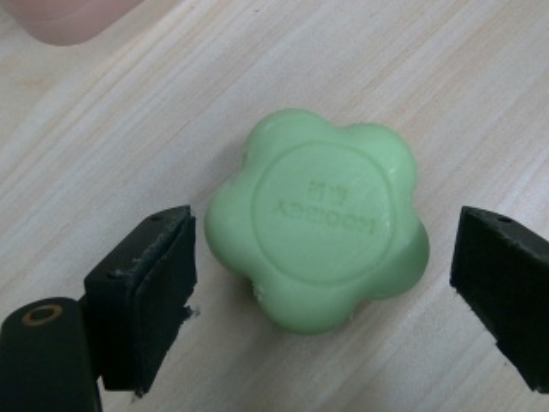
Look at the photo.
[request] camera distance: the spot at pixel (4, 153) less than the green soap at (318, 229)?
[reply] No
